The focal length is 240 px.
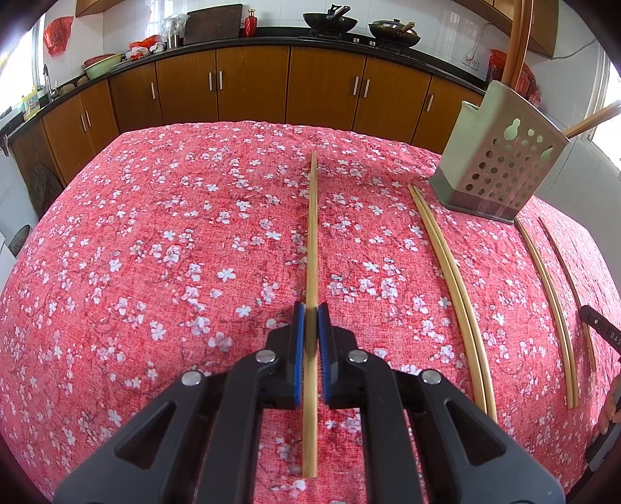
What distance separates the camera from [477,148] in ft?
0.53

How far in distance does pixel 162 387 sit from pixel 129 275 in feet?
0.27

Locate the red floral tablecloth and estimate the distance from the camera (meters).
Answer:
(174,252), 0.147 meters

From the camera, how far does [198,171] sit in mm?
208

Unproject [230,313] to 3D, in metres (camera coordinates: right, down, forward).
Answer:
(-0.044, 0.034, 0.126)

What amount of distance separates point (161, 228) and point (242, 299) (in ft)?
0.30

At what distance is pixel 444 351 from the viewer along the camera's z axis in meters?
0.12

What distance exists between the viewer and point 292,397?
64mm

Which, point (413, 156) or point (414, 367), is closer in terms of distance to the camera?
point (414, 367)

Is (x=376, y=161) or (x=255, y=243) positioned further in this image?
(x=376, y=161)

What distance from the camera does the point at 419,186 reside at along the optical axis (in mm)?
232

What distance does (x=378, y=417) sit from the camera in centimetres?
5.1

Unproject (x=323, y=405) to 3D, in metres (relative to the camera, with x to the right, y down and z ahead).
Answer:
(0.007, 0.075, 0.101)

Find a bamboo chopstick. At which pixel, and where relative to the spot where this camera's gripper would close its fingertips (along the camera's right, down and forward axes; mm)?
(312,232), offset (2, -49, 35)

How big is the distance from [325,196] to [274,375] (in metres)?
0.16

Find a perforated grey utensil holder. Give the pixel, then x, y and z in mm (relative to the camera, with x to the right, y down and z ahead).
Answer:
(500, 163), at (187, -88, 165)

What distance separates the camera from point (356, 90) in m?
1.03

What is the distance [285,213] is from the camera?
0.18 m

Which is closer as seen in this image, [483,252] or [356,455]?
[356,455]

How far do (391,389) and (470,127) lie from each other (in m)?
0.23
